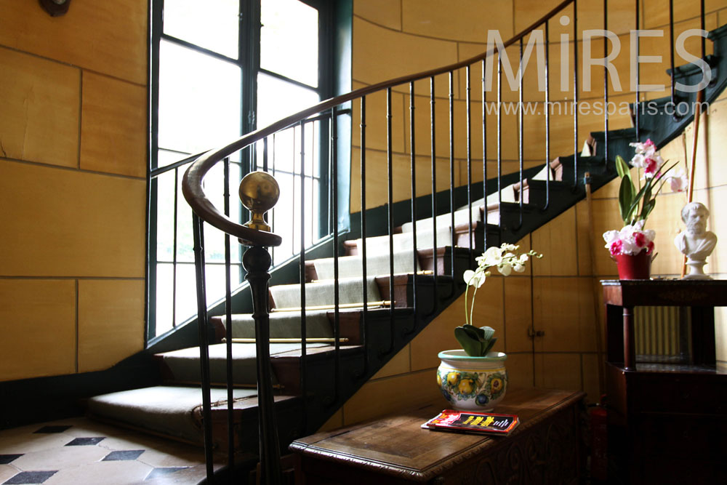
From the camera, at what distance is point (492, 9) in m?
4.25

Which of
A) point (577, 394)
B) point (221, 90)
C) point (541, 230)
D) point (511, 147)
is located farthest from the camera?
point (511, 147)

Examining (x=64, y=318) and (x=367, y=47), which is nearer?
(x=64, y=318)

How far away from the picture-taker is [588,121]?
4105 millimetres

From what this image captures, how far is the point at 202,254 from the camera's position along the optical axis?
1.36 meters

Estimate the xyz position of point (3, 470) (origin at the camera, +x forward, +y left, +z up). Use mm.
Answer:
(1595, 1136, -720)

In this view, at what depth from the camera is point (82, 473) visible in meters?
1.56

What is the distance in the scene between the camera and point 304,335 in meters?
1.75

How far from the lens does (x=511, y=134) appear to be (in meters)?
4.14

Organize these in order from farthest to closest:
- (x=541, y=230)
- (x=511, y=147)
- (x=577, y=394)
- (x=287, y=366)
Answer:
(x=511, y=147)
(x=541, y=230)
(x=577, y=394)
(x=287, y=366)

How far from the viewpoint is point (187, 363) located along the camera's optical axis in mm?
2314

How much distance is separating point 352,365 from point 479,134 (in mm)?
2712

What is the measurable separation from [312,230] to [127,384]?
167cm

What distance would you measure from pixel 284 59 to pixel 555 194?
2212mm

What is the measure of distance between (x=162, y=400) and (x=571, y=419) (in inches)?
67.7

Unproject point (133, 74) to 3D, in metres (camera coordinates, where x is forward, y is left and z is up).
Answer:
(2.74, 1.25, 0.91)

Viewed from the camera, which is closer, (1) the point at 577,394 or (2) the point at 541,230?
(1) the point at 577,394

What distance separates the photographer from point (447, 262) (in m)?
2.44

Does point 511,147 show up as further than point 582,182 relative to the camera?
Yes

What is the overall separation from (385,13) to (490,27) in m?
0.93

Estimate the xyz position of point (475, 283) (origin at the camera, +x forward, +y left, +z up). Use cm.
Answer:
(196, -44, -16)

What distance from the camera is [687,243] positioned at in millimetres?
2283

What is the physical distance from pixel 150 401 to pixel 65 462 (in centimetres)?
39
